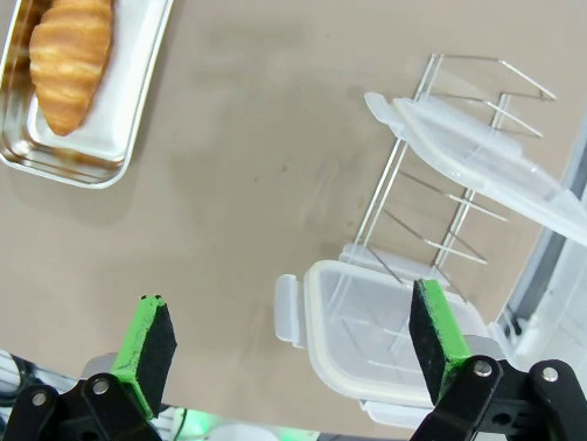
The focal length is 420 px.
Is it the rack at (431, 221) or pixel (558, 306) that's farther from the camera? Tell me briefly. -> Looks like pixel (558, 306).
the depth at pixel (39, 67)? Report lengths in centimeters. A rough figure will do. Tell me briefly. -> Roughly 27 centimetres.
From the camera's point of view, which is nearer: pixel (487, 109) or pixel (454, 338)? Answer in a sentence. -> Pretty sure it's pixel (454, 338).
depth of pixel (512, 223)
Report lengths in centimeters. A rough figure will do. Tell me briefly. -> 42 centimetres from the camera.
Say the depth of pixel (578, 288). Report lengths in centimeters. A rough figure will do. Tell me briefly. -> Maybe 129 centimetres.
